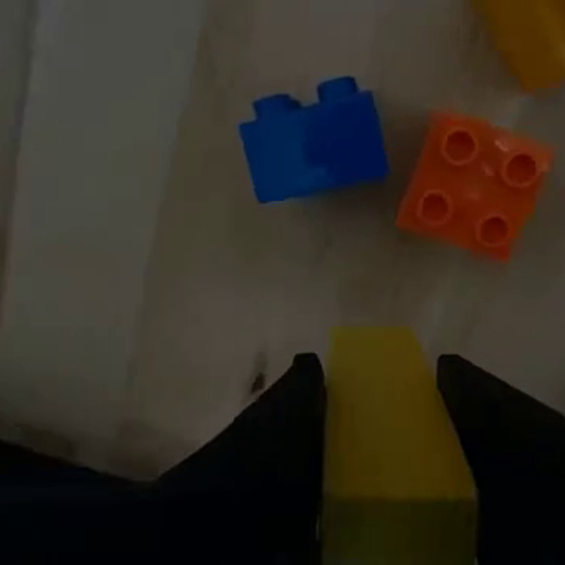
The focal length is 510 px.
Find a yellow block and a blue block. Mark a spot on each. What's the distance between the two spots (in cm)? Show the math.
Yellow block: at (385, 432), depth ≈ 8.7 cm
Blue block: at (313, 142), depth ≈ 11.4 cm
Gap in the image plane ≈ 5.9 cm
Depth gap = 11.4 − 8.7 = 2.7 cm
Straight-line distance = √(gap in the image plane² + depth gap²) = √(5.9² + 2.7²) = 6.5 cm
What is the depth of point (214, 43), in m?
0.14
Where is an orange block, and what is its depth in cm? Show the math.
Location: (476, 179)
Edges: (454, 244), (495, 126)
Size in pixels = √((495 − 454)² + (244 − 126)²) = 125 px
Actual size ≈ 3.0 cm
Distance from the camera = focal length × actual size ÷ size in pixels = 510 × 3.0 ÷ 125 = 12.2 cm
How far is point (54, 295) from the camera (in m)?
0.17
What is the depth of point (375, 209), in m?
0.15
